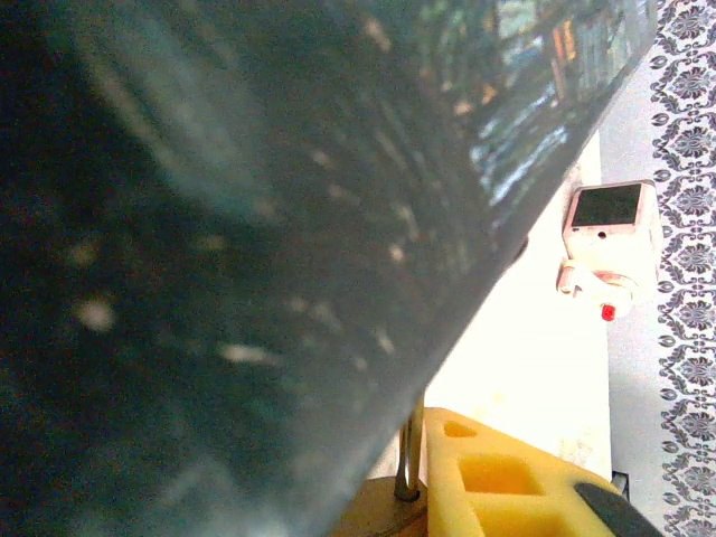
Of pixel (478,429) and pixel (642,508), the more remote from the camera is pixel (642,508).
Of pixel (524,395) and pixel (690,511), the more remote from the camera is pixel (690,511).
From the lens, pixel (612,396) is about 514mm away.
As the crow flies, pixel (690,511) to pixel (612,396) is 135mm.
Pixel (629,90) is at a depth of 479mm.
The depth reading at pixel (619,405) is 510mm.
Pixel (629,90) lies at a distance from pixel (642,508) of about 475mm.
